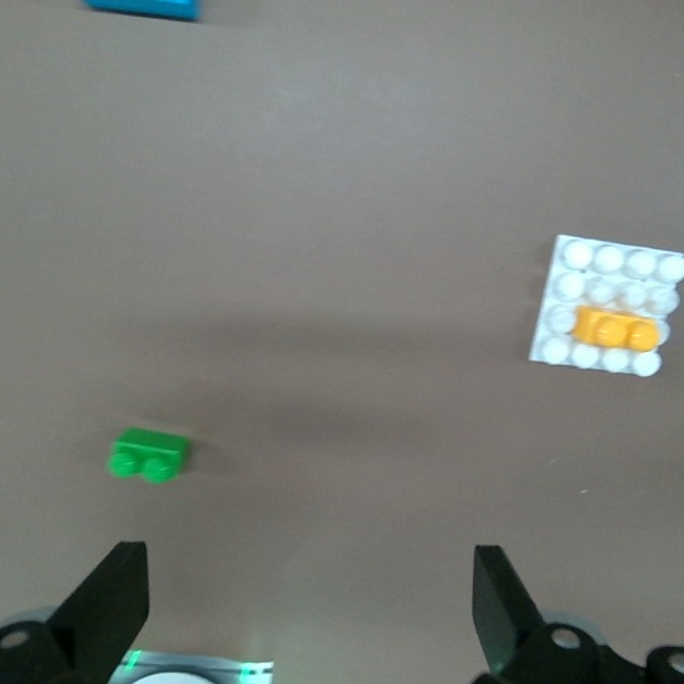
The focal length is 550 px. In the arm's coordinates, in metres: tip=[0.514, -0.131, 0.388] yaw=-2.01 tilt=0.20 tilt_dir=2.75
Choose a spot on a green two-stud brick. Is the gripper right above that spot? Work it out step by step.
Green two-stud brick: pixel (150, 453)
Going straight down, the gripper lands at: (332, 298)
Offset right in the picture ≈ -0.182 m
Offset up in the picture ≈ -0.142 m
Picture right, in the arm's axes = (cos(yaw), sin(yaw)) = (cos(-2.01), sin(-2.01)) = (-0.425, -0.905)
Picture up, in the arm's axes = (-sin(yaw), cos(yaw)) = (0.905, -0.425)
Move = offset right × picture right + offset up × picture up = -0.182 × (-0.425, -0.905) + (-0.142) × (0.905, -0.425) = (-0.051, 0.225) m
Target = tip + move = (0.514, -0.131) + (-0.051, 0.225) = (0.463, 0.094) m
Length of the move = √((-0.051)² + 0.225²) = 0.231 m
Lined up (within 0.02 m)? 0.231 ≥ 0.02, so no
